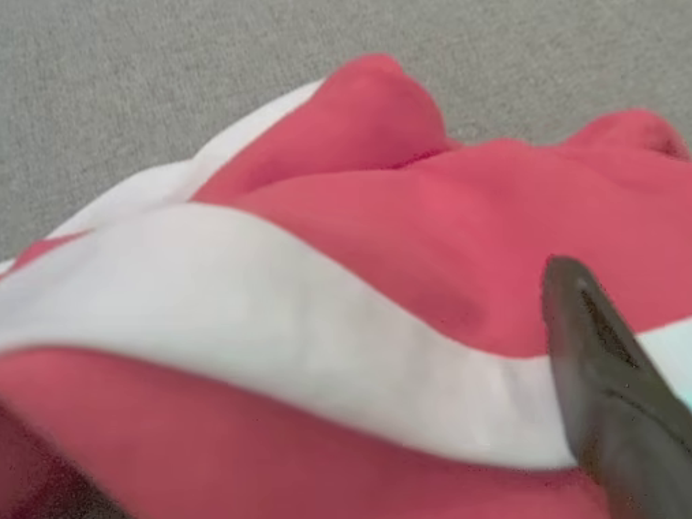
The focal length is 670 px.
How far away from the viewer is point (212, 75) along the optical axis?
9.89 inches

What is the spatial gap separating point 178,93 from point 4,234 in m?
0.073

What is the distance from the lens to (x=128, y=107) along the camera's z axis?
247 mm

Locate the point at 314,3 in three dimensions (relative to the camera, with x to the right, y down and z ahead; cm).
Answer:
(-1.3, -10.4, 27.0)

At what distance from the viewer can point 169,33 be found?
266 millimetres

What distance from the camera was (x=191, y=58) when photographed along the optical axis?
25.7cm

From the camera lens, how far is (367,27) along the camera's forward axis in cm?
26.1

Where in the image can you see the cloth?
(415, 226)

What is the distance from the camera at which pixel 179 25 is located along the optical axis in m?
0.267

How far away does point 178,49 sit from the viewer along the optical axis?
260 mm

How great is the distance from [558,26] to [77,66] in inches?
7.43

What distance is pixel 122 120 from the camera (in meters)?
0.245

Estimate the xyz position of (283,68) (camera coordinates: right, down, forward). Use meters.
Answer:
(-0.023, -0.071, 0.251)
